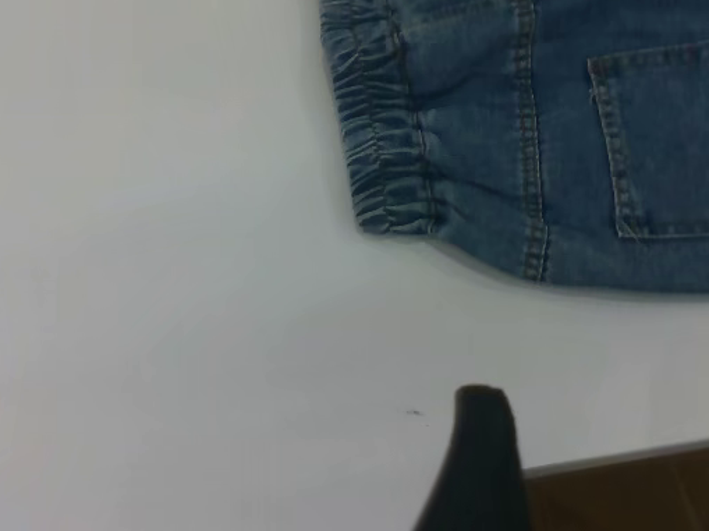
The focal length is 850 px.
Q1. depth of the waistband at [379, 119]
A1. About 43.8 centimetres.

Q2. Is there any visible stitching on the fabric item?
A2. Yes, lines of stitching run along its seams.

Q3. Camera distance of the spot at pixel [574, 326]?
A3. About 40.6 centimetres.

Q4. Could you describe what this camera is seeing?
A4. A blue denim garment with a gathered elastic edge and a patch pocket lies partly in view on a plain white surface. A blurry dark shape pokes in from the bottom, and a brown area shows past the surface's edge in the lower right corner.

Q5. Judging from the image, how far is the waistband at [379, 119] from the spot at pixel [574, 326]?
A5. About 14.4 centimetres.

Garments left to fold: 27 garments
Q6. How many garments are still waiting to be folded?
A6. There are 27 garments left to fold.

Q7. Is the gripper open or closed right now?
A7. I can't tell from this view.

